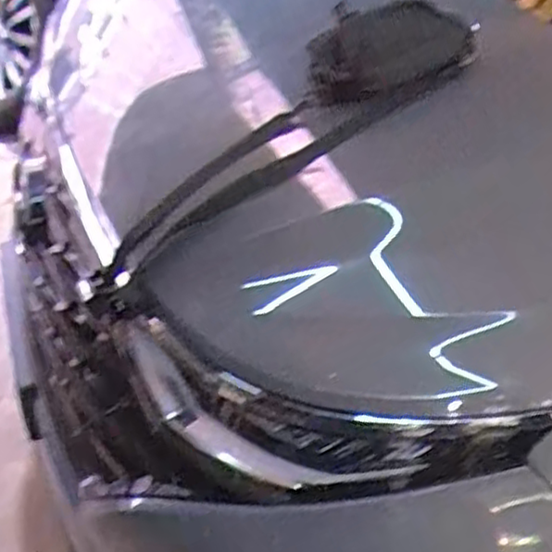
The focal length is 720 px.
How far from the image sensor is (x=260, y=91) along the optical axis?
2.440 m

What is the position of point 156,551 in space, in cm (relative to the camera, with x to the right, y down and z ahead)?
(-15.1, 35.0, 93.2)

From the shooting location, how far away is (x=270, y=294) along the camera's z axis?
92.8cm

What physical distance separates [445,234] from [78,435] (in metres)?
0.652

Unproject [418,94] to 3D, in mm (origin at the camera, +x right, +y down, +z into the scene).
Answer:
(199, -255, 996)

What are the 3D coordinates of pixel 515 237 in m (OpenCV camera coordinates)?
(0.377, -0.060, 1.122)

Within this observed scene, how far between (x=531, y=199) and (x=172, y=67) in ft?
4.560

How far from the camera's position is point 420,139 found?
1.033 metres

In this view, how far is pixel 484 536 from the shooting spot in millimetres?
960

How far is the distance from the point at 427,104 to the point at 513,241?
27.4 cm

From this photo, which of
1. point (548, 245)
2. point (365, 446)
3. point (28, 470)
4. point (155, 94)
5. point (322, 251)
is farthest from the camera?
point (155, 94)

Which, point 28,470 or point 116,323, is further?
point 28,470

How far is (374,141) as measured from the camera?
1006 millimetres

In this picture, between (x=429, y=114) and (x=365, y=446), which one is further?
(x=429, y=114)

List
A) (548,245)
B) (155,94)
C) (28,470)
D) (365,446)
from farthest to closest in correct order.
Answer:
(155,94) > (28,470) > (548,245) > (365,446)

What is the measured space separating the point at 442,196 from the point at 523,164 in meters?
0.129

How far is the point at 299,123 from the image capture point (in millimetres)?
1011

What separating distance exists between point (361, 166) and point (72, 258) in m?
0.466

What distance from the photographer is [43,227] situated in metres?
1.272

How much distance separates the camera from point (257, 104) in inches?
98.96

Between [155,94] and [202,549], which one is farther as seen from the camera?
[155,94]

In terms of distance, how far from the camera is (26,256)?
141.9 centimetres

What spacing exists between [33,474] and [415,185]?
3.667 ft
